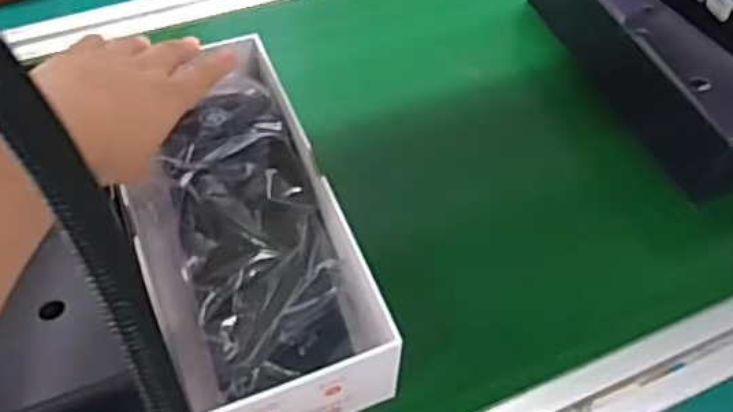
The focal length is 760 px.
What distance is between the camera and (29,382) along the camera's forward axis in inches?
17.54

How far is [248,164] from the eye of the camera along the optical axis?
51.0 centimetres

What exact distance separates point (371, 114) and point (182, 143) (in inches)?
7.31

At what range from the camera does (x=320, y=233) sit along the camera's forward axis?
49.5 centimetres

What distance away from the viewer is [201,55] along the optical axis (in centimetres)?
51.0

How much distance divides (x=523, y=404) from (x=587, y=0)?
32.5cm

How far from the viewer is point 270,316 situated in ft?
1.496

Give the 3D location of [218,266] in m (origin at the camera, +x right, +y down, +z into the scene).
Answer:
(-0.090, 0.036, 0.480)

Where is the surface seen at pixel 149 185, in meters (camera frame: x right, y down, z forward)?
(-0.144, -0.015, 0.518)

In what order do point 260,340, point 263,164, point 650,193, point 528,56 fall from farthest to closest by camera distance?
point 528,56 → point 650,193 → point 263,164 → point 260,340

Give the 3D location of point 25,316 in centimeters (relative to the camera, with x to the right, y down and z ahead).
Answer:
(-19.6, 6.2, 45.8)

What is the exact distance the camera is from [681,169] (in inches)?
22.10

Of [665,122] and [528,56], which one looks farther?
[528,56]

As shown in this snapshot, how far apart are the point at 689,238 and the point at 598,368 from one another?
17.0 cm

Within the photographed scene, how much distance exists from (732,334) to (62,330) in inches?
16.62

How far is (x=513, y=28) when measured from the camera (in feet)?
2.339

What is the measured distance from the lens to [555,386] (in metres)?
0.482

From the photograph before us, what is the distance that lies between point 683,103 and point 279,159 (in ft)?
0.933

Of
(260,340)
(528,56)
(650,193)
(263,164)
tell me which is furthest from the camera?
(528,56)

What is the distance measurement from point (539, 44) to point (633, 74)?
15.2 centimetres

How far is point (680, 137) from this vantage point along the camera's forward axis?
1.801 feet

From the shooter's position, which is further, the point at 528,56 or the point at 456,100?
the point at 528,56

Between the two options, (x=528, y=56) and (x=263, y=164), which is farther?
(x=528, y=56)
